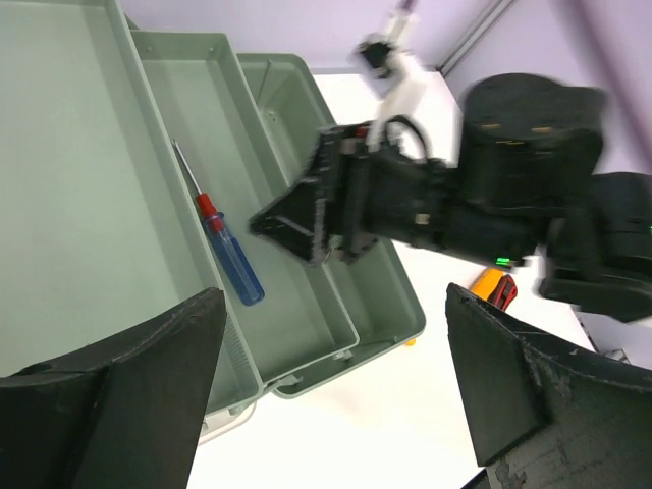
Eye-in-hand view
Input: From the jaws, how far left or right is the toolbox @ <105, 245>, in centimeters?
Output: 16.8 cm to the left.
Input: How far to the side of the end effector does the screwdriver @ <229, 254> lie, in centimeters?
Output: 10.0 cm to the left.
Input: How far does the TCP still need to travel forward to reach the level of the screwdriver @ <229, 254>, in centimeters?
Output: 15.6 cm.
